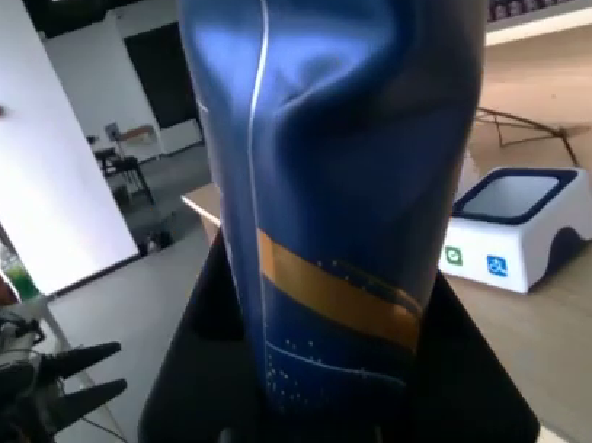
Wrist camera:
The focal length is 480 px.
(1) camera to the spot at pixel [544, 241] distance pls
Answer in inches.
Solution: Approximately 15.5in
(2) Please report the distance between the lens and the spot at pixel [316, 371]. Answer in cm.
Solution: Approximately 6.4cm
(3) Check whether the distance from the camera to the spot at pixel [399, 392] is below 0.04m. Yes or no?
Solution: No
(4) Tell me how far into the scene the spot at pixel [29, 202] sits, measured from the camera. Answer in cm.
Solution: Approximately 329.6cm
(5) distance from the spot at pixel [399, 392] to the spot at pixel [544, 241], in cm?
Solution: Approximately 37.7cm
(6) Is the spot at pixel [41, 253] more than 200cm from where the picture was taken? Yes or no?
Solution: Yes
